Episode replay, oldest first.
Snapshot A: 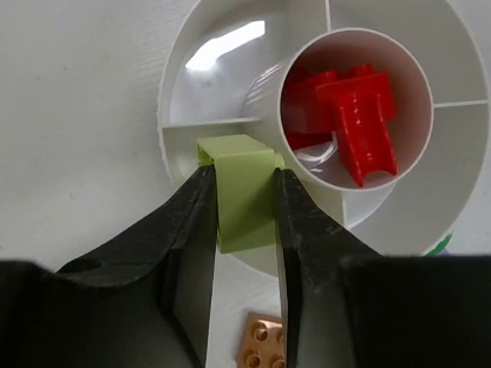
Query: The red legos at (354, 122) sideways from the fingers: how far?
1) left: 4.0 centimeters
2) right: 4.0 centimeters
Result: 2
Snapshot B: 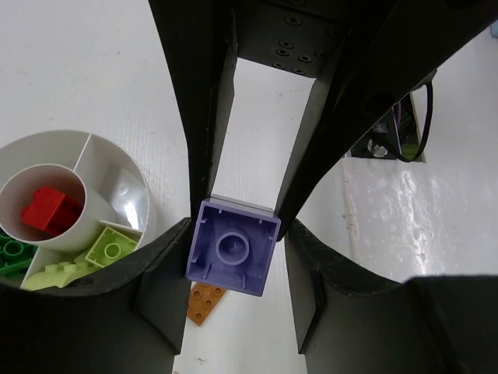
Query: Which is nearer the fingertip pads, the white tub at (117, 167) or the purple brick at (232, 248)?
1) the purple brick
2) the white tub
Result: 1
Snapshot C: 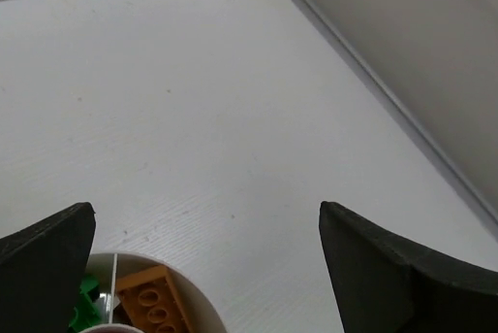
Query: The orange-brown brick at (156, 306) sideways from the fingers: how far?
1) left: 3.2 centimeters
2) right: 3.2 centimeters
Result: 1
